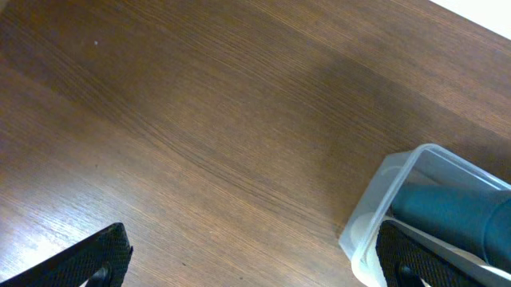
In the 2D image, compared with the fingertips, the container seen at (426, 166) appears higher.
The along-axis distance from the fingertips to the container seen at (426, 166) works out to 25 cm.
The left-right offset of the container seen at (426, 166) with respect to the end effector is 25 cm to the right.
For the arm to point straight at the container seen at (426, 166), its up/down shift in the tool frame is 12 cm down.
